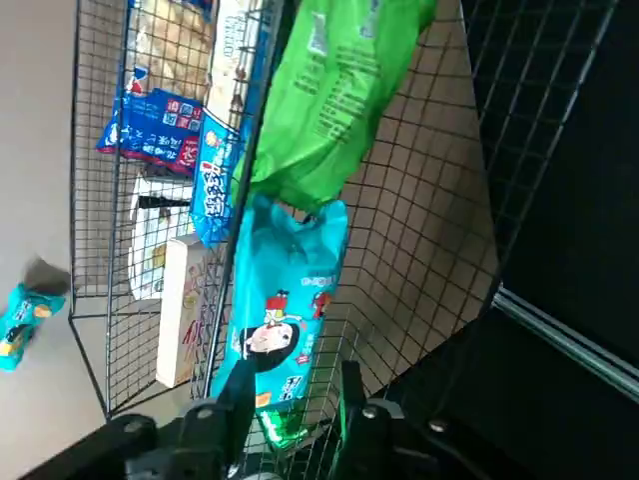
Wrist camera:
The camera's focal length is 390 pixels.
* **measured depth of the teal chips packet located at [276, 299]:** 17.9 cm
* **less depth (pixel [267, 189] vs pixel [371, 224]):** Pixel [267, 189]
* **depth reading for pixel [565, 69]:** 52.3 cm
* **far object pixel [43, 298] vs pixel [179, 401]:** Pixel [179, 401]
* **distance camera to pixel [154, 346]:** 59.4 cm
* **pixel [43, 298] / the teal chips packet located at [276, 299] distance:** 43.6 cm
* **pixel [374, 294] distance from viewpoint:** 75.5 cm
